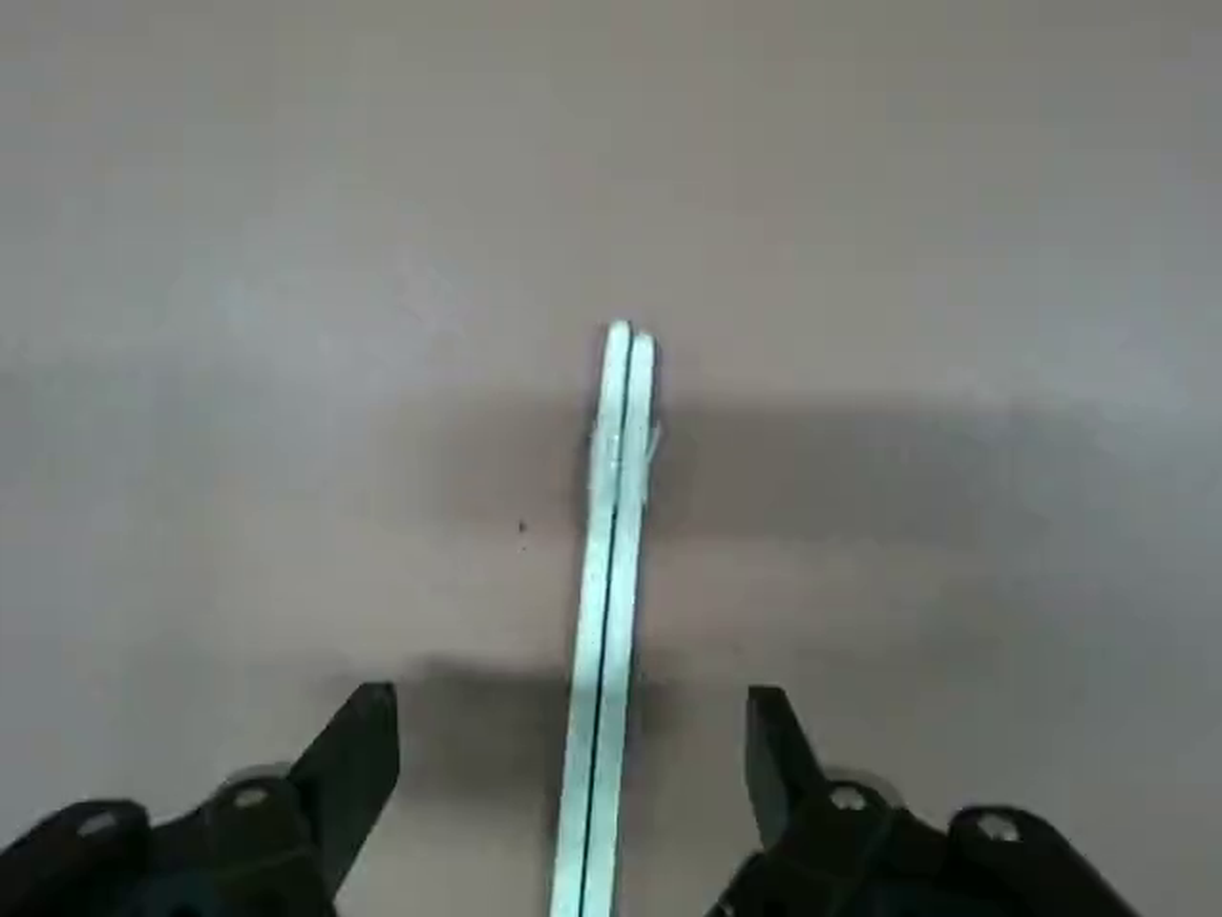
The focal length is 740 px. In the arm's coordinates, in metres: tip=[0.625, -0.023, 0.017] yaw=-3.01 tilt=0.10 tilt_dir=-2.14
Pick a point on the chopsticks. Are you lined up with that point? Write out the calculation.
Chopsticks: pixel (613, 574)
Where the gripper would land: (575, 686)
Gap right in the image: about 0.008 m
Gap up in the image: about 0.026 m
Image right, in the arm's axes = (cos(yaw), sin(yaw)) = (cos(-3.01), sin(-3.01)) = (-0.991, -0.131)
Image up, in the arm's axes = (-sin(yaw), cos(yaw)) = (0.131, -0.991)
Move = gap right * image right + gap up * image up = 0.008 * (-0.991, -0.131) + 0.026 * (0.131, -0.991) = (-0.005, -0.027) m
Target = tip + move = (0.625, -0.023) + (-0.005, -0.027) = (0.620, -0.050) m
Length of the move = sqrt((-0.005)^2 + (-0.027)^2) = 0.027 m
Lined up (within 0.02 m)? 0.027 >= 0.02, so no
